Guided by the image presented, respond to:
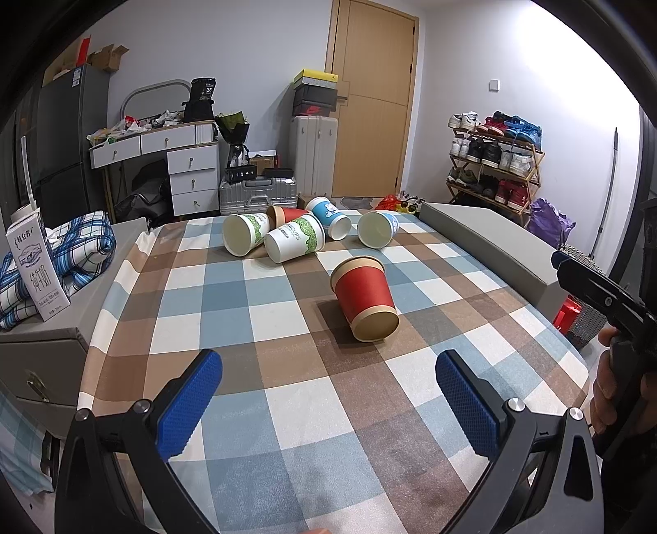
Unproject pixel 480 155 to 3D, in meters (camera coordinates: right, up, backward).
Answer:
(0.931, 0.775, -1.210)

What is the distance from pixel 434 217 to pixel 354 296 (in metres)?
0.47

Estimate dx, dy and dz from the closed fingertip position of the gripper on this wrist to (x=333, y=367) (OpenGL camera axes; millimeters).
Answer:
(5, -53, -115)

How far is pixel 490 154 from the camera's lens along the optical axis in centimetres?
114.0

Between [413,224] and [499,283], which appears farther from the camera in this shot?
[413,224]

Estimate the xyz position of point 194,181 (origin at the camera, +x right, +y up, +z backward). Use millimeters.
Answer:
(-883, 654, -1406)

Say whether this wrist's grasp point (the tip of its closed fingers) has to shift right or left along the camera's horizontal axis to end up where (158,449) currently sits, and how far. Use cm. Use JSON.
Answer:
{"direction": "left", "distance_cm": 5.0}

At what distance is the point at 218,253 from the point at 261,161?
124.4 cm

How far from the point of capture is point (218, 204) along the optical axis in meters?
1.55

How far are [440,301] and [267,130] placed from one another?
6.586 feet

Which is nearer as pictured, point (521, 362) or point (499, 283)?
point (521, 362)

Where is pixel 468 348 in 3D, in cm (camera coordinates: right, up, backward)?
(17.6, -8.5, -27.6)

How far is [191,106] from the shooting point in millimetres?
1156

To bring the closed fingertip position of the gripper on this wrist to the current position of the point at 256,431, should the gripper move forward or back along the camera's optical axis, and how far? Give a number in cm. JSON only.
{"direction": "forward", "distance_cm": 4.8}

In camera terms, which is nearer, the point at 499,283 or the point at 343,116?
the point at 499,283

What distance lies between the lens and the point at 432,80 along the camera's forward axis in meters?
1.67

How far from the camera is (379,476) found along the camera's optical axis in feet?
0.50

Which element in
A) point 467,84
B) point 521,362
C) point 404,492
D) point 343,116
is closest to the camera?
point 404,492

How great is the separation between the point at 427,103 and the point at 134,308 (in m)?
2.64

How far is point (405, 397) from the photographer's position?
0.718 ft

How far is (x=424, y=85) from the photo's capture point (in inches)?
70.11

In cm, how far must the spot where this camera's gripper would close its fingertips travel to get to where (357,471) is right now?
11.8

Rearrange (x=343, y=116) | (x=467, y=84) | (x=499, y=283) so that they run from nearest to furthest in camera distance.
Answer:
(x=499, y=283)
(x=467, y=84)
(x=343, y=116)

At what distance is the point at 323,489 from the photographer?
0.465ft

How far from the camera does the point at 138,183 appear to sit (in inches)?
57.84

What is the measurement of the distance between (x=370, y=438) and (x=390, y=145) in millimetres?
2510

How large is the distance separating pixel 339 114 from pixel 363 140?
340 millimetres
